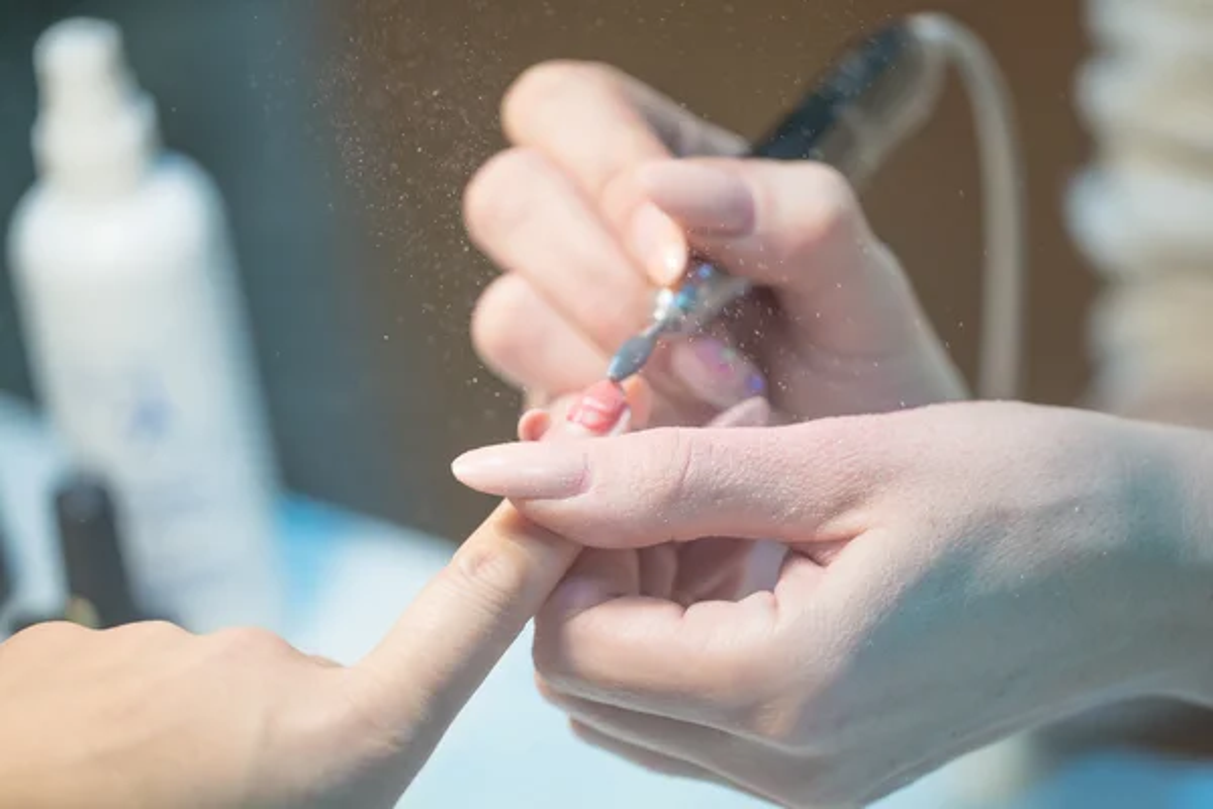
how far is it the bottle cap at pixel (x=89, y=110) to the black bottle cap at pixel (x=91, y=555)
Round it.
Around 4 inches.
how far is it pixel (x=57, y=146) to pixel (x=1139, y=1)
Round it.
Around 10 inches.
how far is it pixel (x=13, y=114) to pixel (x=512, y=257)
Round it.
Around 8 inches.
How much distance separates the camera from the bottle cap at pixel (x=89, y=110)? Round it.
Around 19 inches.
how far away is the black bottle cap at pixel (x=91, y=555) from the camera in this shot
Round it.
Around 19 inches.
